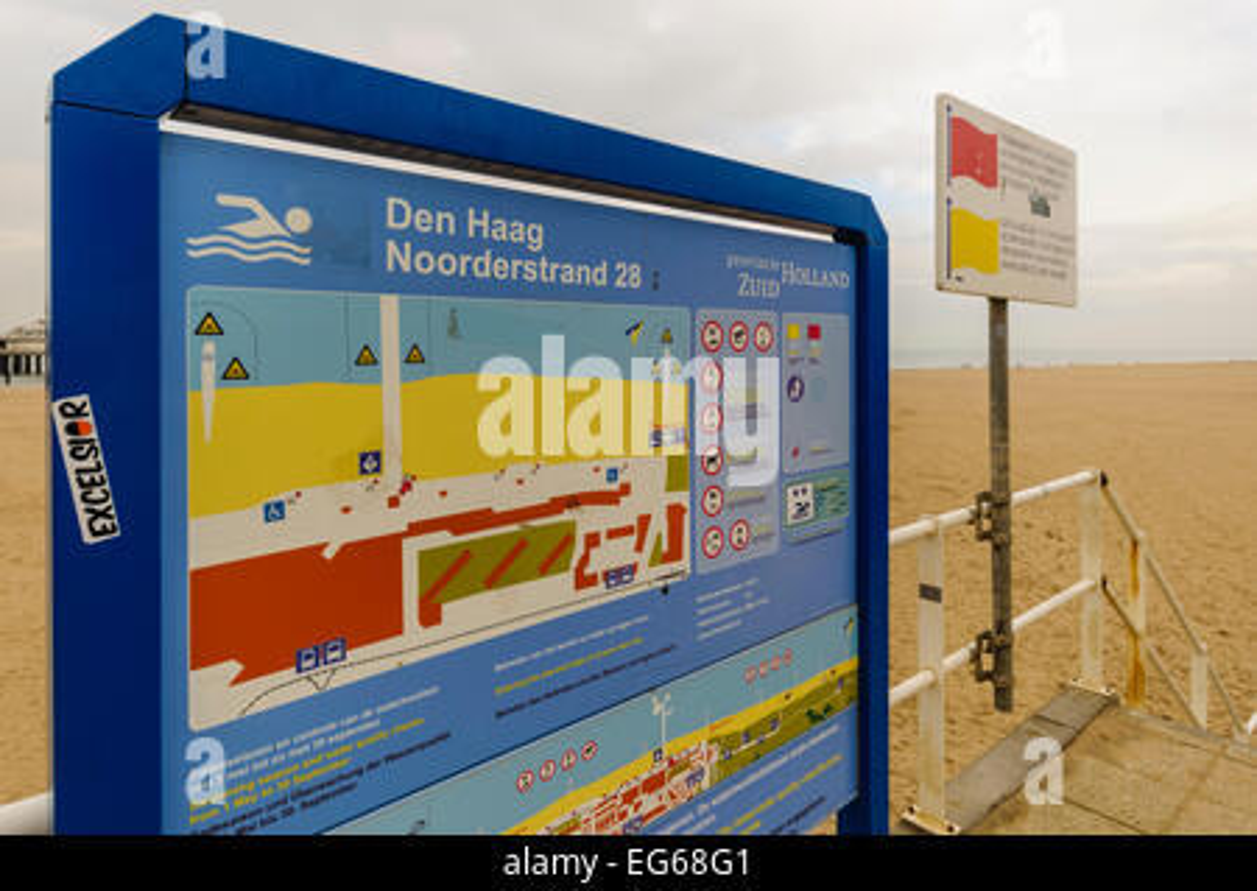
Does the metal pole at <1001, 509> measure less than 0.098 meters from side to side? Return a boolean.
true

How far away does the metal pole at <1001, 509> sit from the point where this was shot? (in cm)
368.7 centimeters

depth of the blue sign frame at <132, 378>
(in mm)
1487 millimeters

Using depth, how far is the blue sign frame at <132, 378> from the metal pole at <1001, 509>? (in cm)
303.1 centimeters

